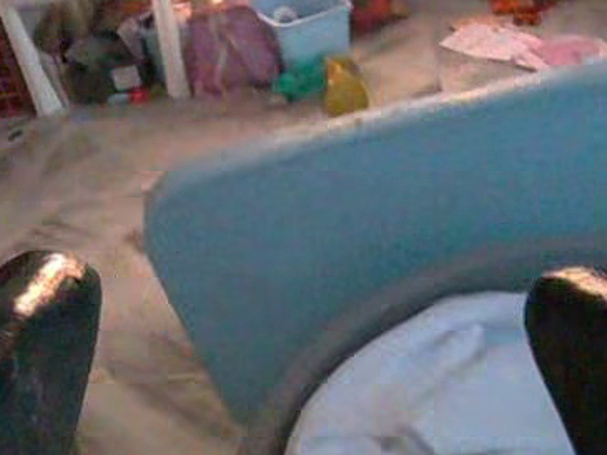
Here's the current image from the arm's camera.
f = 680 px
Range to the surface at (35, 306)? 8cm.
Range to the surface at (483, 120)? 36cm.
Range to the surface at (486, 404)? 27cm.
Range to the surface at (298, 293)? 37cm.
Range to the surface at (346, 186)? 36cm.
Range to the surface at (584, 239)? 35cm.
